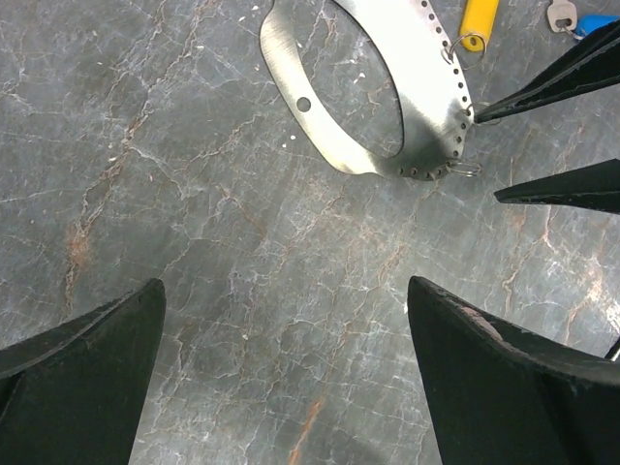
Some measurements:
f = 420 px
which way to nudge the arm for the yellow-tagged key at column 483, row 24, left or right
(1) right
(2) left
1
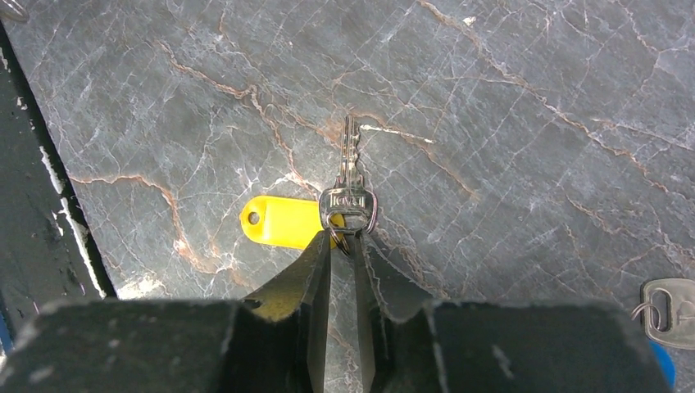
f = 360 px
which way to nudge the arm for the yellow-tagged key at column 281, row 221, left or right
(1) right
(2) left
2
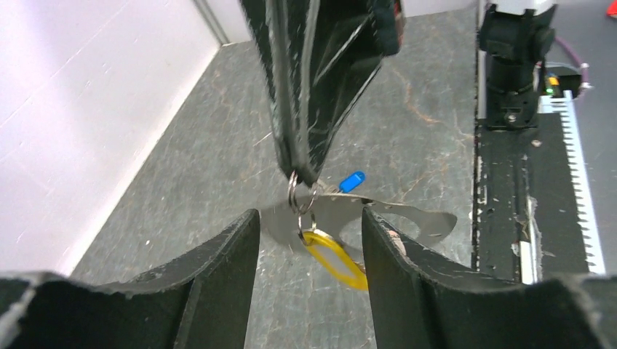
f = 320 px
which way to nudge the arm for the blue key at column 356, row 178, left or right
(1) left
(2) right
2
